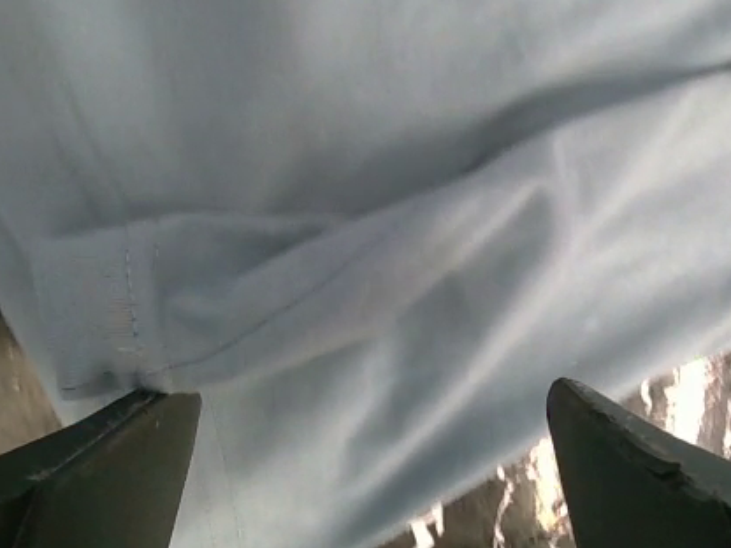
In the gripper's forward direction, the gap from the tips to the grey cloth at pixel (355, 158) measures 4.6 cm.
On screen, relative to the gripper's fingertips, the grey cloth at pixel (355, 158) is higher.
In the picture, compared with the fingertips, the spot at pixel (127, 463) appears lower.
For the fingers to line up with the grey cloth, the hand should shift 0.4 cm to the left.
